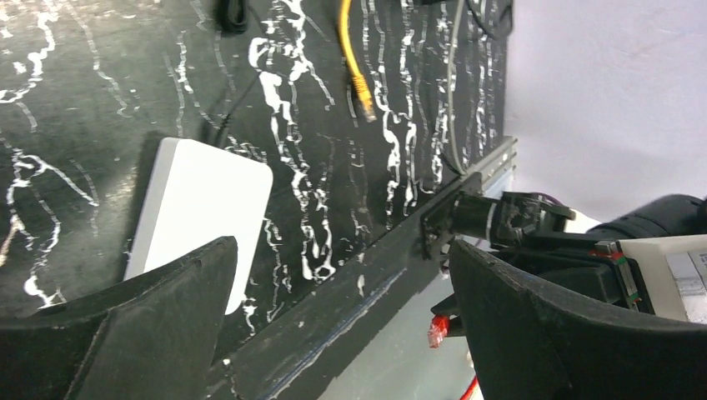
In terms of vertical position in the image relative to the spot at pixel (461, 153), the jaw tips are further down.
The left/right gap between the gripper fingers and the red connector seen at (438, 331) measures 2.7 inches right.
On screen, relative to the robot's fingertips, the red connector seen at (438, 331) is lower.
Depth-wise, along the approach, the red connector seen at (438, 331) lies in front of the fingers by 0.6 inches.
